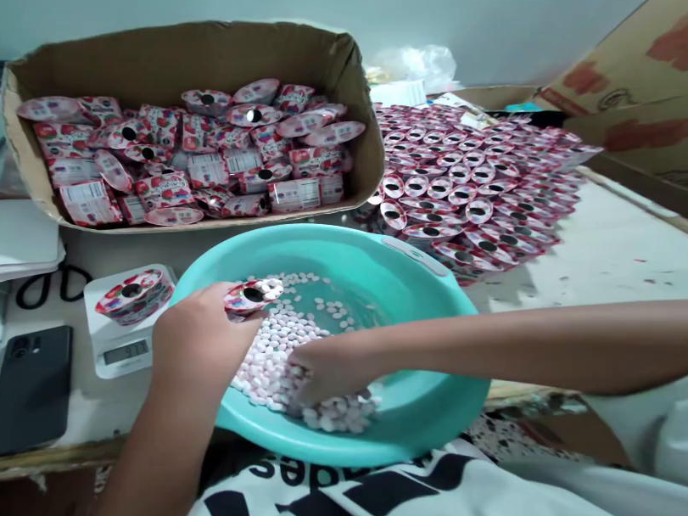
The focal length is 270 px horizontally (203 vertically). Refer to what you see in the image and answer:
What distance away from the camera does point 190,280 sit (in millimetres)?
270

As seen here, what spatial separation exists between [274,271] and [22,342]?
379 millimetres

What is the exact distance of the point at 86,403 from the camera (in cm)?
23.2

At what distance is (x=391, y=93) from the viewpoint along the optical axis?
2.965 feet

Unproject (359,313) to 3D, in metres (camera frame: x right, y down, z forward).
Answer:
(0.018, 0.103, 0.411)

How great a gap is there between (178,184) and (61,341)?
0.347 m

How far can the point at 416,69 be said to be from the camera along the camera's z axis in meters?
0.931

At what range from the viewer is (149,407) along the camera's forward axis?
0.163 m

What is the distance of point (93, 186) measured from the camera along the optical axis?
0.299 m

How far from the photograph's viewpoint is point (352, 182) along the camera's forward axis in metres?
0.529

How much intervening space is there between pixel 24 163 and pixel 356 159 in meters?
0.510

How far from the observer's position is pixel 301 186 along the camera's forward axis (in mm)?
444

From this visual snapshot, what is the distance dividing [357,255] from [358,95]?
0.323 m

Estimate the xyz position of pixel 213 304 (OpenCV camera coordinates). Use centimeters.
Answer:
(-10.7, 5.4, 20.7)

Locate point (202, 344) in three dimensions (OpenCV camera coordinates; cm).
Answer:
(-10.5, 9.0, 18.5)

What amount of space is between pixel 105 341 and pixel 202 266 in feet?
0.597

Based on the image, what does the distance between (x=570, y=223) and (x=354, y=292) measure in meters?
0.482

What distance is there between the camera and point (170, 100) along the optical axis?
0.402 m
